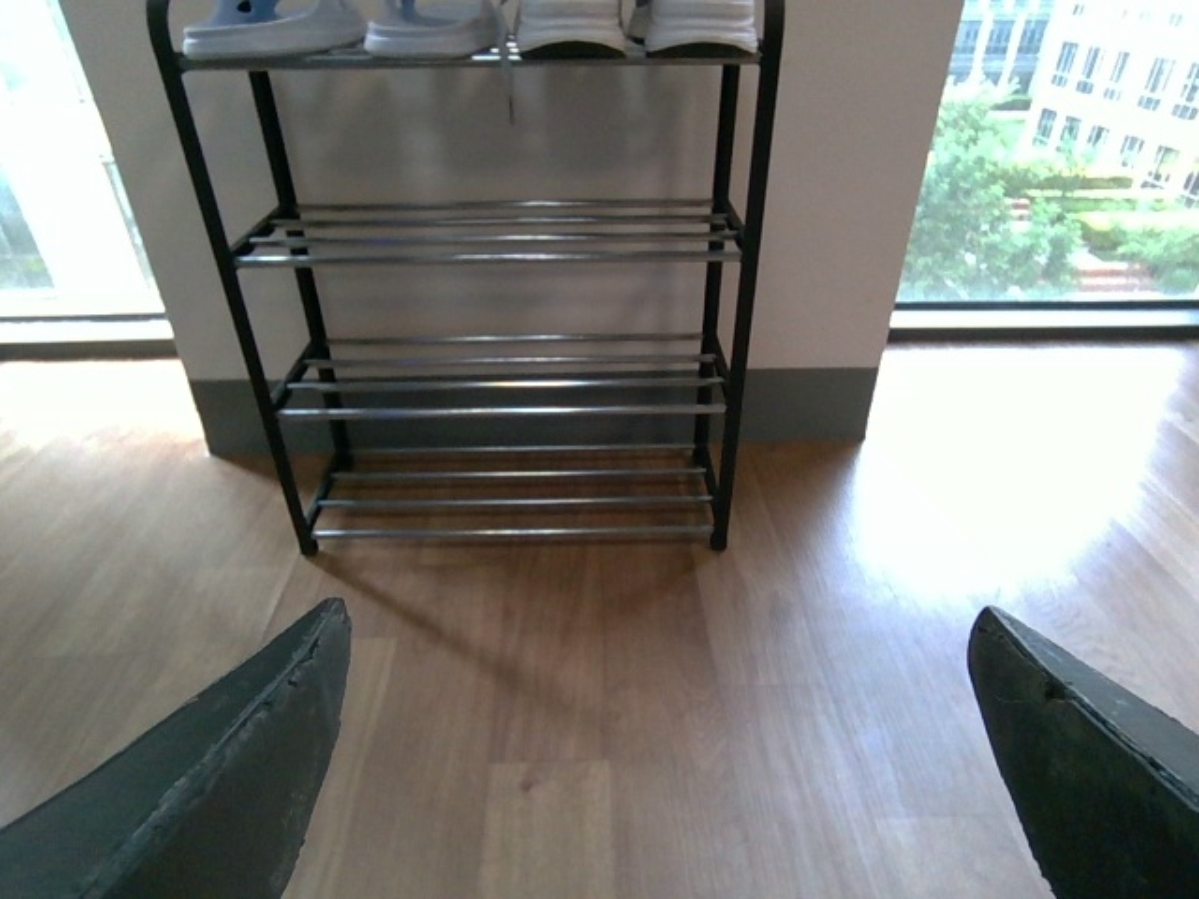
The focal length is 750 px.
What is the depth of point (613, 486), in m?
1.045
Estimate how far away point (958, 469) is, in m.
1.064
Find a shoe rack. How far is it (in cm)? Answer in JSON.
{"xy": [626, 486], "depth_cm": 104.4}
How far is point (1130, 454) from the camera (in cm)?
109.3
